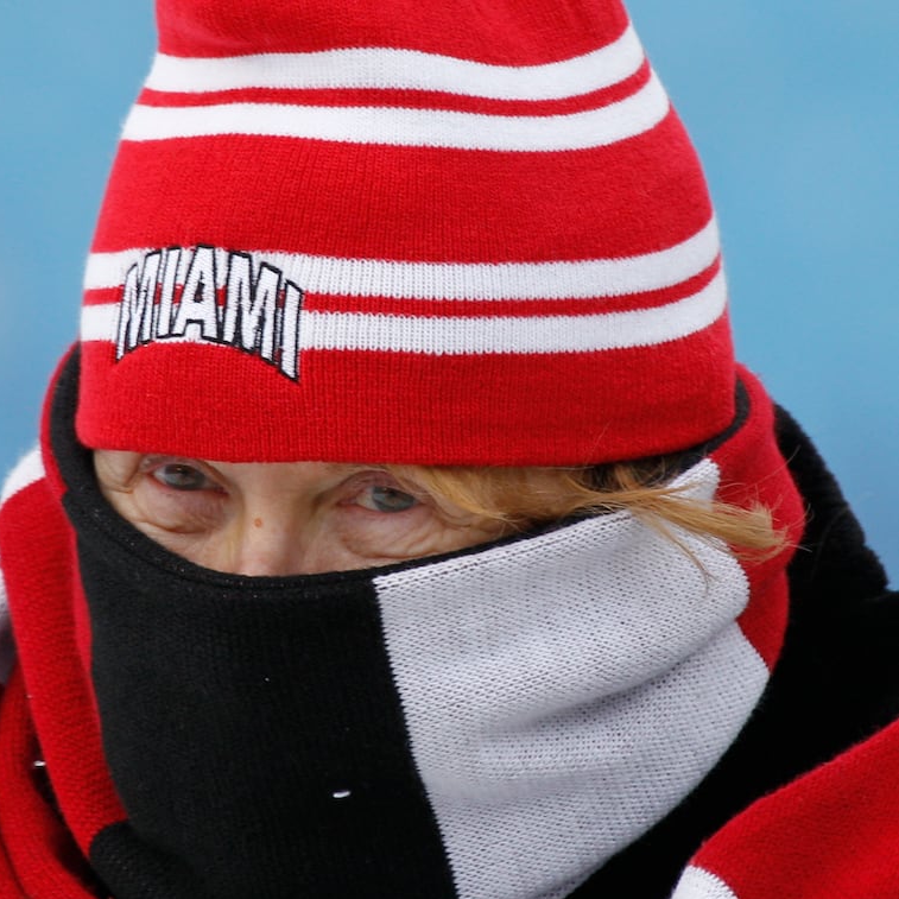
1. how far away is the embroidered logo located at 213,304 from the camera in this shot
0.786 metres
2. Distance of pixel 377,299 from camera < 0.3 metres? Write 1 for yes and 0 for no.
0
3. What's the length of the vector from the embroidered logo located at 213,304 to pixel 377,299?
0.051 metres
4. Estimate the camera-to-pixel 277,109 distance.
0.792 metres
